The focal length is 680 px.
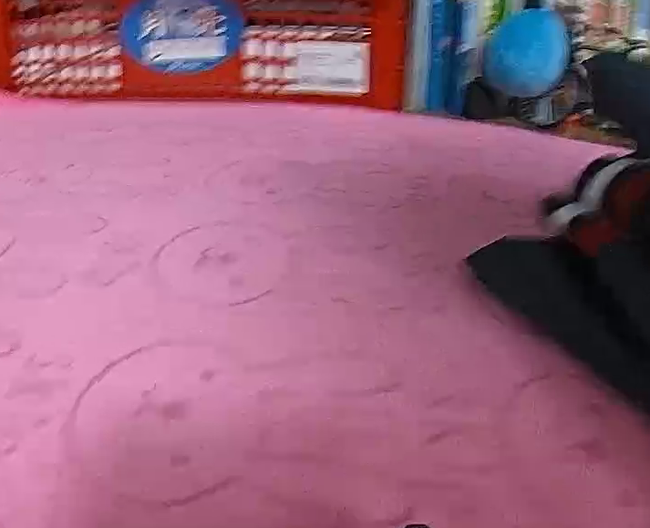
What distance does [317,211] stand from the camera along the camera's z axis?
1.080 feet

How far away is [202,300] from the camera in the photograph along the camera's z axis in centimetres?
24.9

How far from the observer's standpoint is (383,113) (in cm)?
51.7

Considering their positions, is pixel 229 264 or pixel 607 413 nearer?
pixel 607 413

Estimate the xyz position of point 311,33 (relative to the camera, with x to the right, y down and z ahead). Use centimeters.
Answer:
(-0.5, -18.3, 52.1)

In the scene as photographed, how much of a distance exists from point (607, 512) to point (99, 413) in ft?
0.49

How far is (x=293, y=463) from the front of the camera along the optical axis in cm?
17.6

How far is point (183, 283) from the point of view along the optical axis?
25.9 cm

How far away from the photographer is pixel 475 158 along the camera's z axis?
434 millimetres

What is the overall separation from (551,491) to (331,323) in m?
0.10

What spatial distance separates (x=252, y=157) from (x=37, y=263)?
0.542ft

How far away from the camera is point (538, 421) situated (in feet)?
0.66

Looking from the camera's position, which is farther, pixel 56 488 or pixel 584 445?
pixel 584 445

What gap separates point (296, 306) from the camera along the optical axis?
24.9 cm

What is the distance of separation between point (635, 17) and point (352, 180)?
374 mm

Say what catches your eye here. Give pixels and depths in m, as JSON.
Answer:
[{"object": "red crate", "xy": [195, 34], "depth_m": 0.525}]

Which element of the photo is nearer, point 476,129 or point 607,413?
point 607,413

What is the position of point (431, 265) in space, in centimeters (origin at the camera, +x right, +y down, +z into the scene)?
(4.5, 0.0, 28.8)
